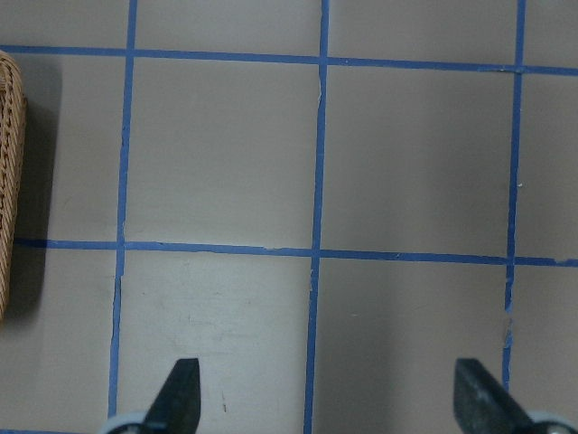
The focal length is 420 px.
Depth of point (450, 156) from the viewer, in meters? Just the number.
0.511
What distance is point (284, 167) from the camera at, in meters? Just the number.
0.508
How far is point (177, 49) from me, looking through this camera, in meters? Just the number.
0.508
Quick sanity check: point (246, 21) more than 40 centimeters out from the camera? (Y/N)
Y.
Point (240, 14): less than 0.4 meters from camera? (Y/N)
N.
